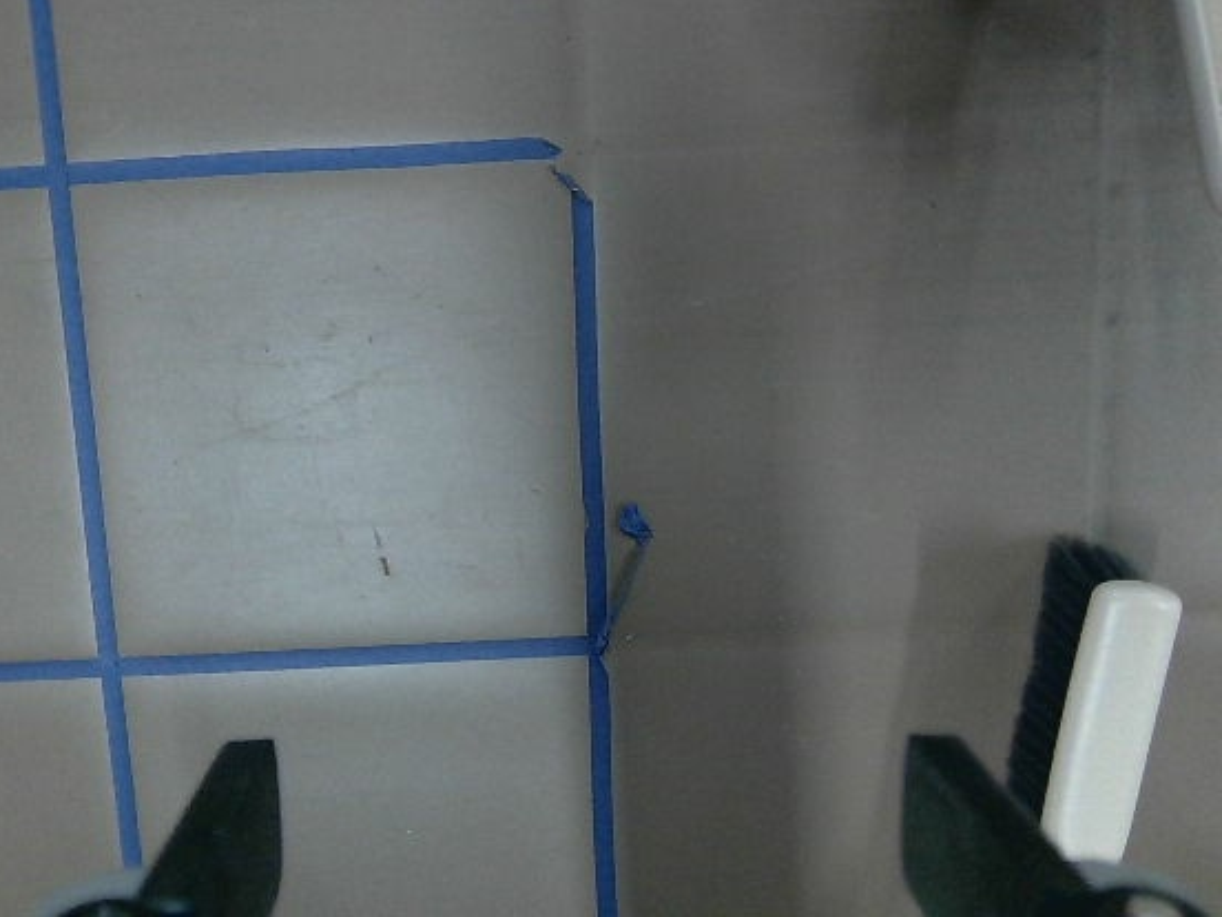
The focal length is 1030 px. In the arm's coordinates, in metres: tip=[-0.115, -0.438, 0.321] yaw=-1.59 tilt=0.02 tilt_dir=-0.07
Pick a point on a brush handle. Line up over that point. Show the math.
Brush handle: pixel (1130, 623)
Going straight down, the gripper lands at: (550, 445)
Gap right in the picture: about 0.248 m
Gap up in the picture: about -0.076 m
Picture right, in the arm's axes = (cos(yaw), sin(yaw)) = (cos(-1.59), sin(-1.59)) = (-0.019, -1.000)
Picture up, in the arm's axes = (-sin(yaw), cos(yaw)) = (1.000, -0.019)
Move = gap right * picture right + gap up * picture up = 0.248 * (-0.019, -1.000) + (-0.076) * (1.000, -0.019) = (-0.081, -0.247) m
Goal = tip + move = (-0.115, -0.438) + (-0.081, -0.247) = (-0.196, -0.685) m
Distance to move = sqrt((-0.081)^2 + (-0.247)^2) = 0.260 m
Lined up before moving (within 0.02 m)? 0.260 >= 0.02, so no
